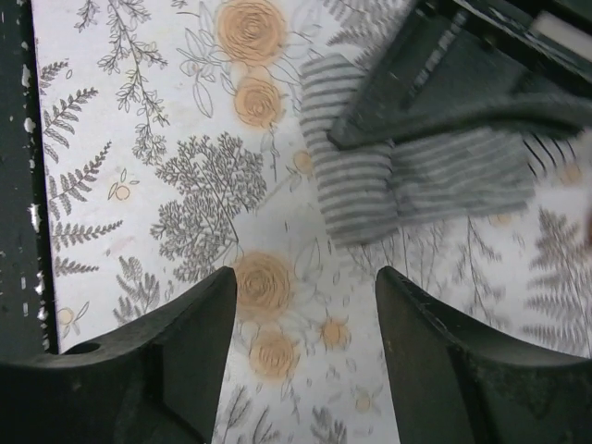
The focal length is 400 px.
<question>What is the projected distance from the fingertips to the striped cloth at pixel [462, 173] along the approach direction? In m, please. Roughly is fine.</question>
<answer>0.09 metres</answer>
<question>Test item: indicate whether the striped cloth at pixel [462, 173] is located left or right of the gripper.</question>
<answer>Right</answer>
